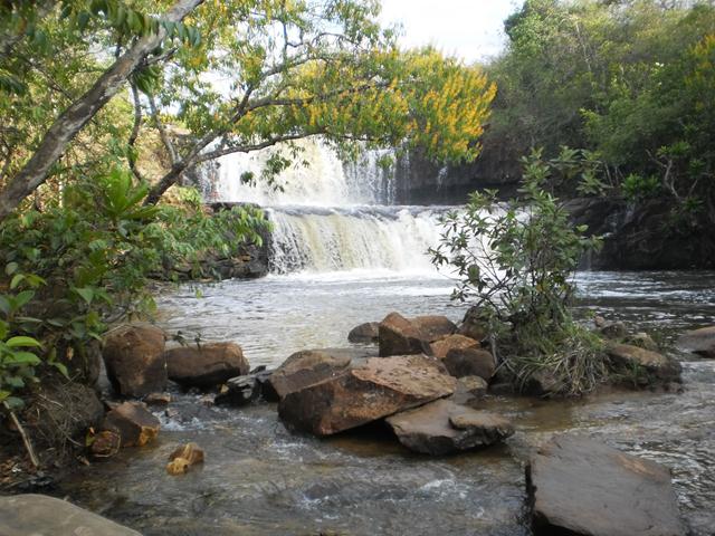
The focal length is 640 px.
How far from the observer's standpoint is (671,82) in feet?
55.7

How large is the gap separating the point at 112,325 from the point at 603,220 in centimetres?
1782

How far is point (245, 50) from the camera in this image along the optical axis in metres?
8.02

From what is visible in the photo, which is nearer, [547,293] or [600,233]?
[547,293]

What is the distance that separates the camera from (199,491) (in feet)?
11.8

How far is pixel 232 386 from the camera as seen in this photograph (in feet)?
17.5

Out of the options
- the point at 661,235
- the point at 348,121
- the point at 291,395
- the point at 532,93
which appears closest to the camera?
the point at 291,395

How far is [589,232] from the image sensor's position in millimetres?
19625

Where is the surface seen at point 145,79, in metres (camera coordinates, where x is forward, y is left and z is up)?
(3.88, 1.28, 1.14)

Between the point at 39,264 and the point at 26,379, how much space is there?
2.37 ft

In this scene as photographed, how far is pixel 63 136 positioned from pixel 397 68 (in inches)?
192

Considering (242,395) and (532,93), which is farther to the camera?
(532,93)

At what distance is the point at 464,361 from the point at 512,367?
0.43m

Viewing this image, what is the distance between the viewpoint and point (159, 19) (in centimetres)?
315

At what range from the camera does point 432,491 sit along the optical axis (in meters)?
3.54

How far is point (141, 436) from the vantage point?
14.2 feet

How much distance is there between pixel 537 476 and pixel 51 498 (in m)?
2.23

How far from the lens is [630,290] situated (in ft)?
43.8

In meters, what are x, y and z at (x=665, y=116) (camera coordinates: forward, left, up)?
(16.80, -8.07, 3.97)

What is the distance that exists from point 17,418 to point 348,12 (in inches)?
236

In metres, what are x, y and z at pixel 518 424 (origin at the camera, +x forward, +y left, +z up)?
(4.69, -1.18, -1.15)

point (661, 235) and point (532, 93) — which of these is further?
point (532, 93)

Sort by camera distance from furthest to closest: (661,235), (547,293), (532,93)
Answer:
(532,93), (661,235), (547,293)
